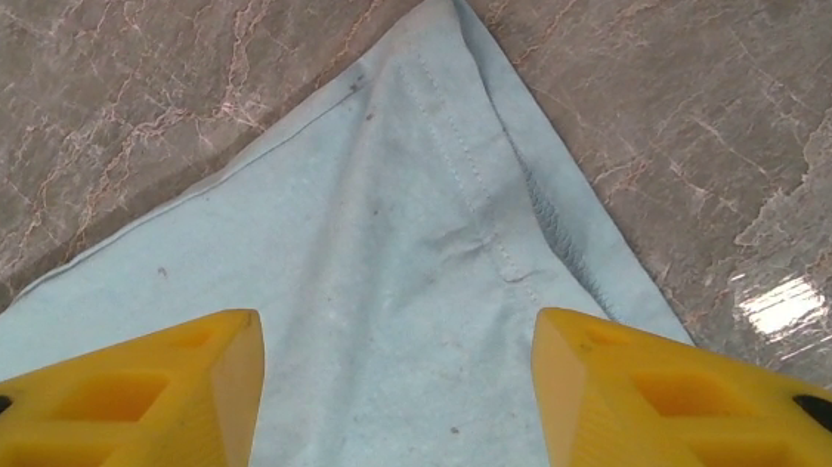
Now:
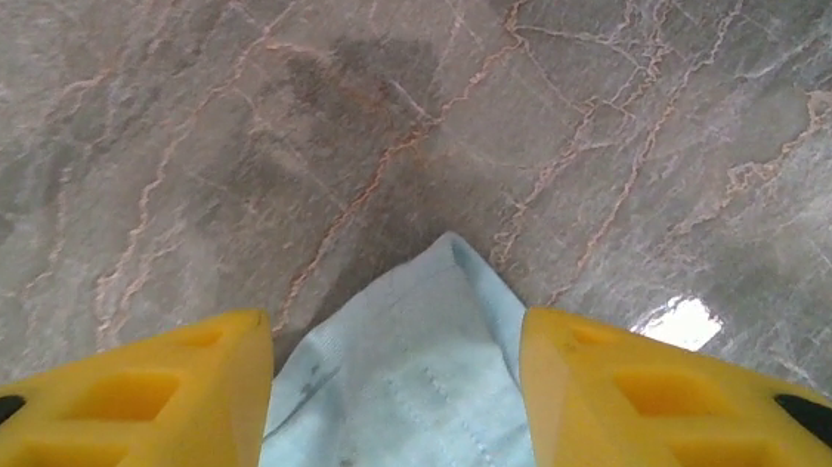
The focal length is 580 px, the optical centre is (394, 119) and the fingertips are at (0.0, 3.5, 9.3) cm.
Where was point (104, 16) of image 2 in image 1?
out of view
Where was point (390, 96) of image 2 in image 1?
out of view
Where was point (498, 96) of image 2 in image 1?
out of view
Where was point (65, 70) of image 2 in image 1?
out of view
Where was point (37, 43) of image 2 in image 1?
out of view
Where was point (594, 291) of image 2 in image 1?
[558, 51]
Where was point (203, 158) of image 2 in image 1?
out of view
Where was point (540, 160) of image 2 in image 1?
out of view
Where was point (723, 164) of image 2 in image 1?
out of view
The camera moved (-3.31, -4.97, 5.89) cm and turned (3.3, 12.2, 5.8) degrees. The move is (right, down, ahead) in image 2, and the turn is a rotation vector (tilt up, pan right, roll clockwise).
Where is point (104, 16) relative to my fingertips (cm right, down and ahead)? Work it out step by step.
In image 1: out of view, so can't triangulate
Estimated depth ≈ 11.4 cm
Right of the camera = (x - centre x) · depth / focal length = (104 - 394) · 11.4 / 580 = -5.7 cm
Down from the camera = (y - centre y) · depth / focal length = (16 - 119) · 11.4 / 580 = -2.0 cm
From the fingertips = (right, down, depth) - fingertips = (-5.7, -2.0, 11.4) - (0.0, 3.5, 9.3) = (-5.7, -5.5, 2.1) cm
If I closed now, would that point be between the fingertips? no
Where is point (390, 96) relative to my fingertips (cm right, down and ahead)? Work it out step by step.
In image 1: out of view, so can't triangulate
Estimated depth ≈ 11.8 cm
Right of the camera = (x - centre x) · depth / focal length = (390 - 394) · 11.8 / 580 = -0.1 cm
Down from the camera = (y - centre y) · depth / focal length = (96 - 119) · 11.8 / 580 = -0.5 cm
From the fingertips = (right, down, depth) - fingertips = (-0.1, -0.5, 11.8) - (0.0, 3.5, 9.3) = (-0.1, -4.0, 2.5) cm
If I closed now, would that point be between the fingertips? no
